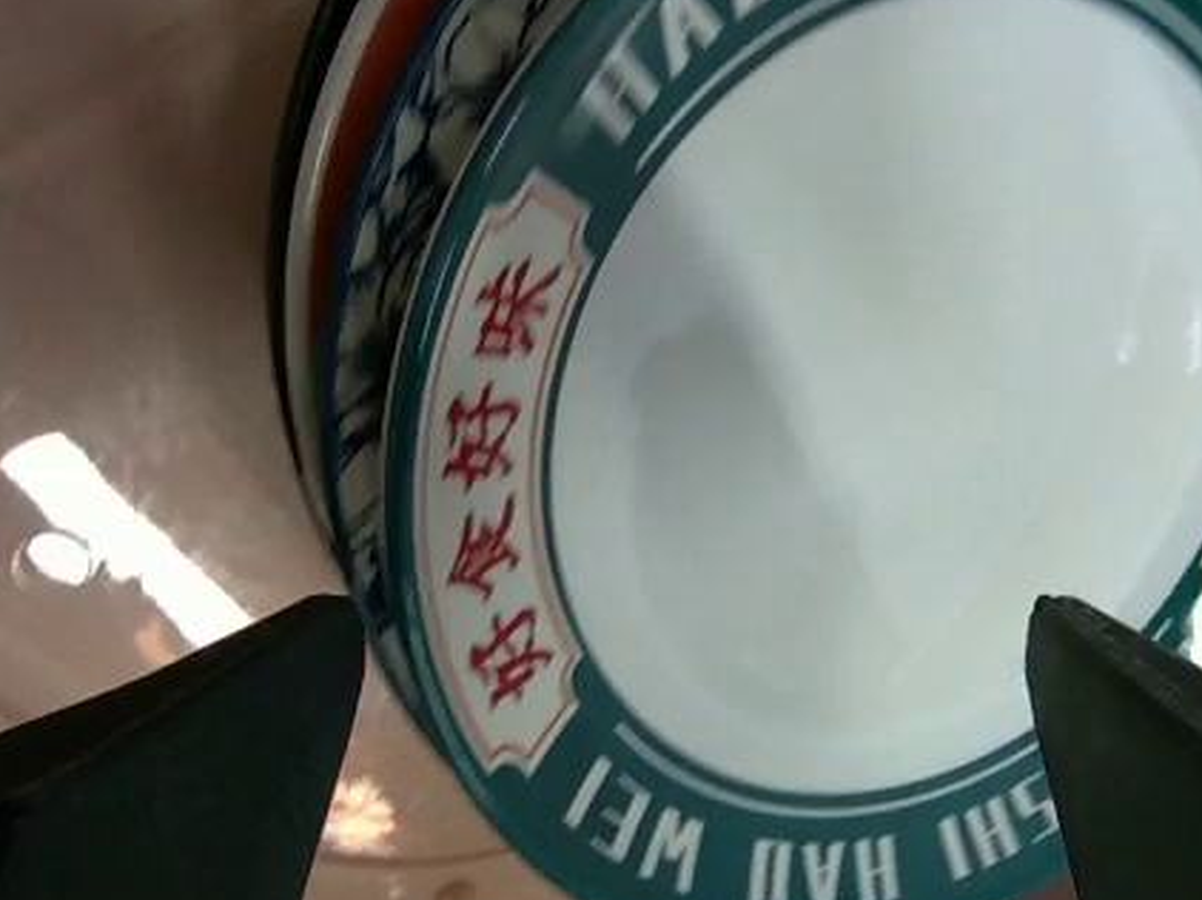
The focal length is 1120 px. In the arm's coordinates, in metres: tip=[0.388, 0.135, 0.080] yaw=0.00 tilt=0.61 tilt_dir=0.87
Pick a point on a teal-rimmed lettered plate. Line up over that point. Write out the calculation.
Teal-rimmed lettered plate: pixel (927, 365)
Spot straight below the gripper: (615, 526)
Gap right in the picture ≈ 0.062 m
Gap up in the picture ≈ 0.016 m
Picture right, in the arm's axes = (cos(yaw), sin(yaw)) = (cos(0.00), sin(0.00)) = (1.000, 0.000)
Picture up, in the arm's axes = (-sin(yaw), cos(yaw)) = (0.000, 1.000)
Move = gap right × picture right + gap up × picture up = 0.062 × (1.000, 0.000) + 0.016 × (0.000, 1.000) = (0.062, 0.016) m
Target = tip + move = (0.388, 0.135) + (0.062, 0.016) = (0.450, 0.151) m
Distance to move = √(0.062² + 0.016²) = 0.064 m
Lined up before the move (within 0.02 m)? 0.064 ≥ 0.02, so no
